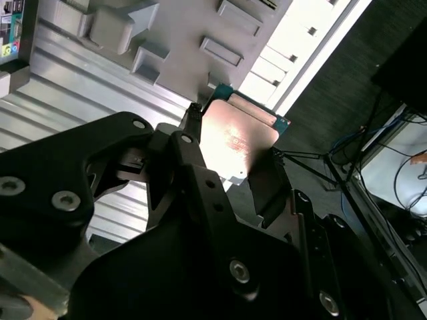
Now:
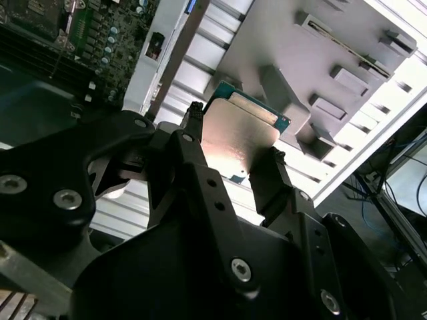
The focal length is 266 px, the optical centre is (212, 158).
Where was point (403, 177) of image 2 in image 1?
[379, 167]
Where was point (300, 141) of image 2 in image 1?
[200, 95]
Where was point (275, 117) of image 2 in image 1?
moved
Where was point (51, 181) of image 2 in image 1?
on the gripper
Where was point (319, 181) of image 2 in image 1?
hidden
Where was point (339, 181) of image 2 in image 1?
hidden
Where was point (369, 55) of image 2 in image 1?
out of view
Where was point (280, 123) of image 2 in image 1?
moved
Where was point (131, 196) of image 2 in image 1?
hidden
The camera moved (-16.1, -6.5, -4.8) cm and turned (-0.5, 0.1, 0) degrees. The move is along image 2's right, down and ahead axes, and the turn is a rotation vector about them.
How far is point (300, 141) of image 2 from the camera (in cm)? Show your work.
Same point in image 1: (200, 95)
Lens distortion: small
With the camera's turn undone = (200, 95) rotated by (0.5, -0.1, 0) degrees = (200, 93)
Parallax in x = 200 − 300 = -100 px
Pixels from centre = 200 − 212 = -12 px
Depth = (focal length × move right − pixels from centre × move ahead) ÷ parallax = (266 × (-16.1) − (-12) × (-4.8)) ÷ (-100) = (-4282.6 − 57.6) ÷ (-100) = -4340.2 ÷ (-100) = 43.4 cm
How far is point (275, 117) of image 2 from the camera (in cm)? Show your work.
Same point in image 1: it moved, so can't triangulate
Depth ≈ 14.1 cm
